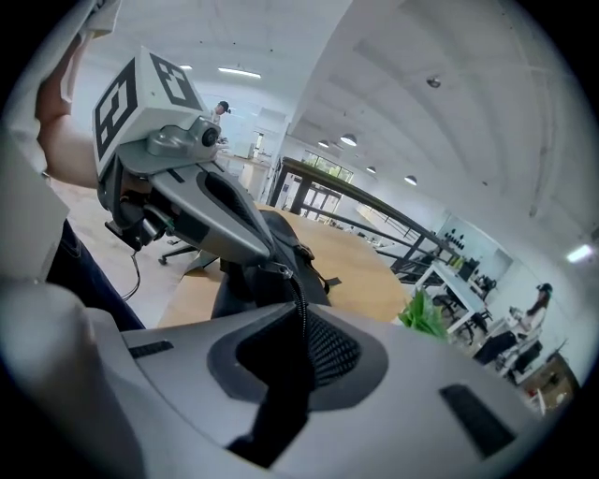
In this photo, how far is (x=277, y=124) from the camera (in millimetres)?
4012

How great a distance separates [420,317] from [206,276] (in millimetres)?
440

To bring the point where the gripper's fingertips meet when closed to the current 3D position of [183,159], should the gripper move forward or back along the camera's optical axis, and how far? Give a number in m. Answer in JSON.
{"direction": "back", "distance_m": 0.022}

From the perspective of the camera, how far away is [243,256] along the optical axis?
0.339ft

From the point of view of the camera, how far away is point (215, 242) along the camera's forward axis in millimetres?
90

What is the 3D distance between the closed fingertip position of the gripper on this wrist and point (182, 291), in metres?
0.250

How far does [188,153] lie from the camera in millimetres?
86

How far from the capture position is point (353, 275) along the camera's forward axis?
18.87 inches

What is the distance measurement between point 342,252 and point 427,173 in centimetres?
660.1

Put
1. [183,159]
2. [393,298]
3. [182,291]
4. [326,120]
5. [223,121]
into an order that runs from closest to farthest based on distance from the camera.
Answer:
[183,159] < [182,291] < [393,298] < [223,121] < [326,120]

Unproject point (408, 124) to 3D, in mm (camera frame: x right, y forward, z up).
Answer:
(3093, 2830, 3178)

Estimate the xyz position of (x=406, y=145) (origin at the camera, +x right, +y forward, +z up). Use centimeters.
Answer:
(368.1, 373.5, 313.1)

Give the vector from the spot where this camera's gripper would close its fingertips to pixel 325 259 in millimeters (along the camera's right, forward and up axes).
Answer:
(95, 395, -35)

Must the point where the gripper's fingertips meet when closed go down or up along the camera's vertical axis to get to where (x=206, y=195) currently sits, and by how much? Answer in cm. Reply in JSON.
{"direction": "up", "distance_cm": 8.2}

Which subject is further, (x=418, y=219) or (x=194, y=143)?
(x=418, y=219)

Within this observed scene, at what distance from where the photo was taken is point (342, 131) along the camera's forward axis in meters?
4.519

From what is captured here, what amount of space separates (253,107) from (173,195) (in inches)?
218.03

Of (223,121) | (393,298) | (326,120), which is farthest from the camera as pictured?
(326,120)

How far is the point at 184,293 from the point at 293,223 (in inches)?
20.52

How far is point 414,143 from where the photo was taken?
342.7 cm

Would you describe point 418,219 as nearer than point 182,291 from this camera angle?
No

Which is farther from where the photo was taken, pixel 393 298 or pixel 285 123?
pixel 285 123

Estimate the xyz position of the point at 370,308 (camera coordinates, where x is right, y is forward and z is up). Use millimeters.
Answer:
(204, 364, -216)

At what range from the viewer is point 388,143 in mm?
4112

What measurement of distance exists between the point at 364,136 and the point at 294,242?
5.928 meters

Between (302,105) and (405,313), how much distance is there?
3.500m

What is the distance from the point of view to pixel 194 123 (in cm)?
7.9
